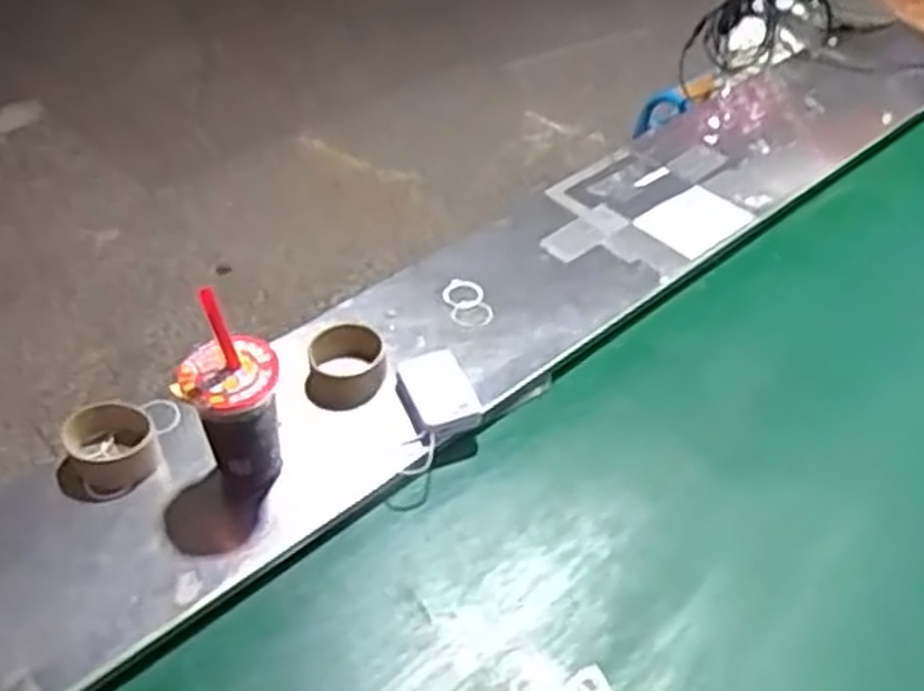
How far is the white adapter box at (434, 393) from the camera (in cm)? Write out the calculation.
Edges: (419, 355), (456, 433)
Real size ≈ 9.1 cm
Size in pixels = √((456 − 419)² + (433 − 355)²) = 86 px
Focal length ≈ 940 px
Depth = focal length × real size ÷ size in pixels = 940 × 9.1 ÷ 86 = 99.5 cm
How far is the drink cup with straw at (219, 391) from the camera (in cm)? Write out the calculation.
Edges: (203, 287), (257, 496)
Real size ≈ 19.8 cm
Size in pixels = √((257 − 203)² + (496 − 287)²) = 216 px
Depth = focal length × real size ÷ size in pixels = 940 × 19.8 ÷ 216 = 86.2 cm
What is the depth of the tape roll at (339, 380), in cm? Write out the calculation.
Edges: (345, 323), (345, 410)
Real size ≈ 9.4 cm
Size in pixels = 410 − 323 = 87 px
Depth = focal length × real size ÷ size in pixels = 940 × 9.4 ÷ 87 = 101.6 cm
